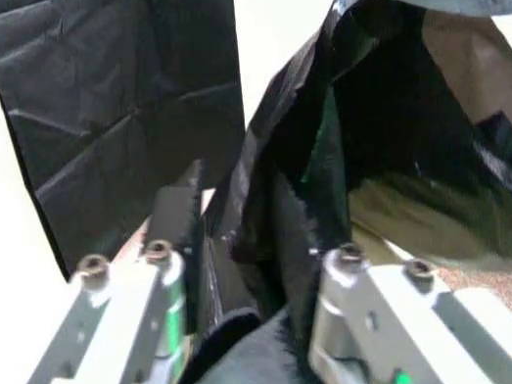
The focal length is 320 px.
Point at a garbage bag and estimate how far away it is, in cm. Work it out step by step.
Position in the image: (110, 48)
Opposite edges: (5, 117), (235, 38)
Span in the image = √((235 − 5)² + (117 − 38)²) = 243 px
True span ≈ 27.5 cm
Distance from the camera = focal length × true span / span in the image = 320 × 27.5 / 243 = 36.2 cm
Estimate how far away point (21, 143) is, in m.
0.296
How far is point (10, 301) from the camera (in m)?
0.385
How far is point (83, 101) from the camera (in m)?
0.351
